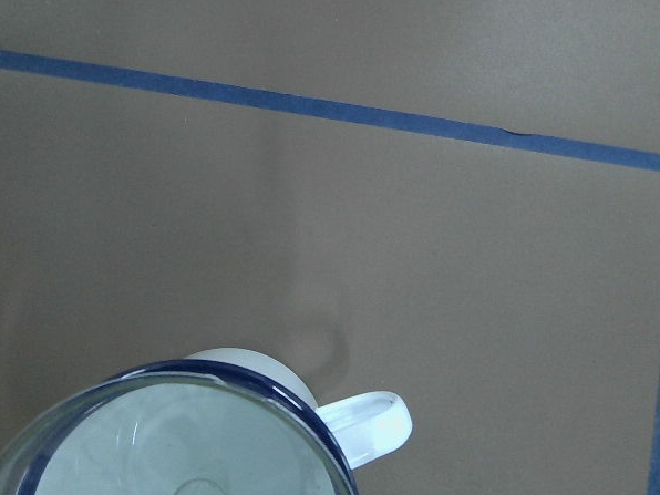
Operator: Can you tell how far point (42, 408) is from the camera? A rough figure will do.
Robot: I'd say 25 cm.
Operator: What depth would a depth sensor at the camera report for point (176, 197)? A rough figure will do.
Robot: The camera is 26 cm from point (176, 197).
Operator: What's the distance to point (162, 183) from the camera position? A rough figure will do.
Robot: Depth: 26 cm.
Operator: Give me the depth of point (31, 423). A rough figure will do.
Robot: Point (31, 423) sits about 25 cm away.
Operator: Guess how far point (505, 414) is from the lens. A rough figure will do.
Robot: Depth: 27 cm.
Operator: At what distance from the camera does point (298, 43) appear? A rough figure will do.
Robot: Close to 27 cm.
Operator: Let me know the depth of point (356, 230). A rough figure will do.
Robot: About 27 cm.
